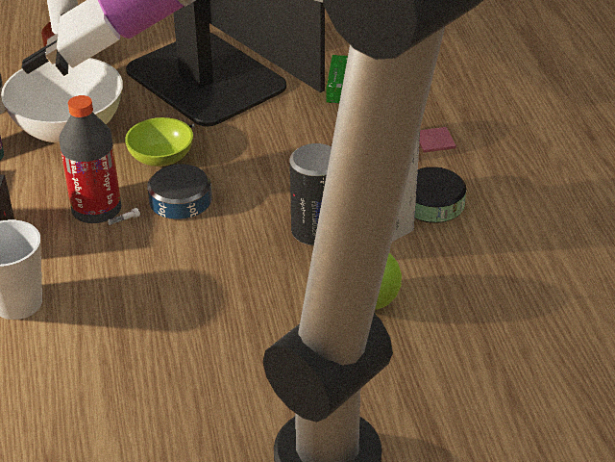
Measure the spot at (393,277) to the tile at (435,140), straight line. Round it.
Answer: 0.4m.
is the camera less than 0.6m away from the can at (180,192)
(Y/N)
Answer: N.
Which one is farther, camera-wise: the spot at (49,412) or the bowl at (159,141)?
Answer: The bowl at (159,141).
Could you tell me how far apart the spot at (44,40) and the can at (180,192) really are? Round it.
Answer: 0.5m.
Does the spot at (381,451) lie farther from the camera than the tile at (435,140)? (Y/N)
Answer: N.
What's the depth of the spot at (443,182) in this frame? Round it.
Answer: 1.6m.
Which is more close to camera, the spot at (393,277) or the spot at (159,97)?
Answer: The spot at (393,277).
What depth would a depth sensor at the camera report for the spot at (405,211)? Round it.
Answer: 1.5m.
